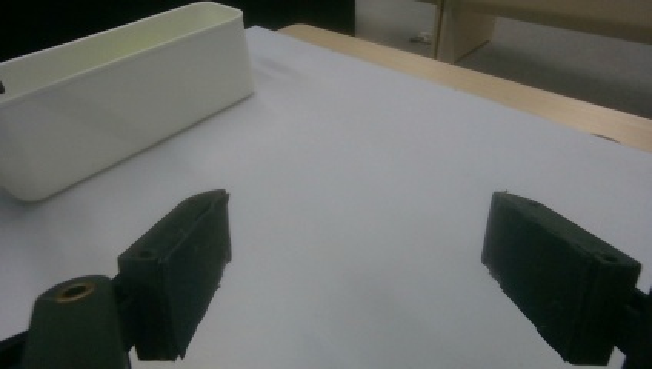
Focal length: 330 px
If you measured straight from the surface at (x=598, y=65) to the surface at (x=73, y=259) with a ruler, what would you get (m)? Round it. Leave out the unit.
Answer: 2.32
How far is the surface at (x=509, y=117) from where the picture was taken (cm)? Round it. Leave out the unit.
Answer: 35
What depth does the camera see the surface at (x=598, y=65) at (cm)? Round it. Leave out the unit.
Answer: 174
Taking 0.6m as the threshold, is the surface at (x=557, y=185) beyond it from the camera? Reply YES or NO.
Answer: NO
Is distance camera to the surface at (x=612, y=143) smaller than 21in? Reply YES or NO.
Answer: YES
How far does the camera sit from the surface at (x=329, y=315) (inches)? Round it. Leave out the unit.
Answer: 8
